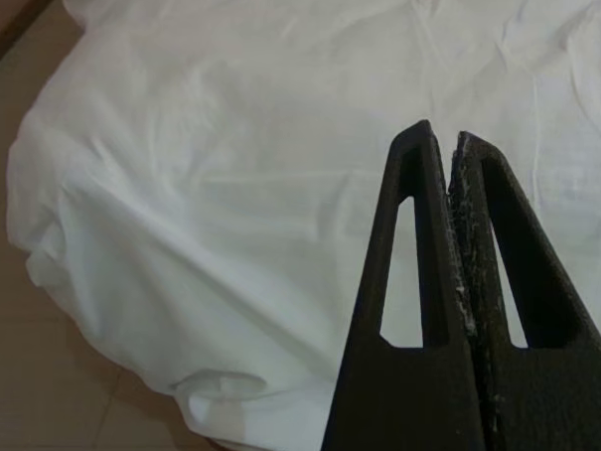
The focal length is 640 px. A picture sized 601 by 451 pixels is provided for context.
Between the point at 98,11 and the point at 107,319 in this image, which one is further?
the point at 98,11

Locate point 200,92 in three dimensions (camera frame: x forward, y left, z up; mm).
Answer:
(438, 66, 88)

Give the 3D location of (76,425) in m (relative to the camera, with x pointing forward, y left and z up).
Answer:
(0.922, 0.288, -0.261)

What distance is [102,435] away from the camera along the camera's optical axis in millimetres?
906

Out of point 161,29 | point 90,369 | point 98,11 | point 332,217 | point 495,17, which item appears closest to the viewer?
point 332,217

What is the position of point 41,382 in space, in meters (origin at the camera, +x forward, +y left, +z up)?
(0.978, 0.354, -0.216)

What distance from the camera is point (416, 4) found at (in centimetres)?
47.7

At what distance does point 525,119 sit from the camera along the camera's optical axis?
0.385 metres

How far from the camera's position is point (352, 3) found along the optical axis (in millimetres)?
486

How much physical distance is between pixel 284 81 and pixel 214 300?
0.154 meters

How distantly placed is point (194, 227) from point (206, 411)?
184 millimetres

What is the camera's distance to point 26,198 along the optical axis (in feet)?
1.475

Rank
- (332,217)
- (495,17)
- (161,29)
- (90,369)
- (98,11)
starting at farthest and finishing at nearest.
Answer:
(90,369)
(98,11)
(161,29)
(495,17)
(332,217)

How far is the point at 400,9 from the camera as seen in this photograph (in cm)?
47.4

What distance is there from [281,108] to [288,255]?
9.5 centimetres

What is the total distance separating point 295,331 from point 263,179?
0.115 m

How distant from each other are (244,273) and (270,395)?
13.5 centimetres

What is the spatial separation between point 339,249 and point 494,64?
0.161 meters

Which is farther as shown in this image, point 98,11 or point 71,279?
point 98,11

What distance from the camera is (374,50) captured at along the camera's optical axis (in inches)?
17.15

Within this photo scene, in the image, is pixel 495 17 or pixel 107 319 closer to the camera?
pixel 495 17

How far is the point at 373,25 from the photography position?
0.459 metres

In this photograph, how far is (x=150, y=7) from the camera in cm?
52.8
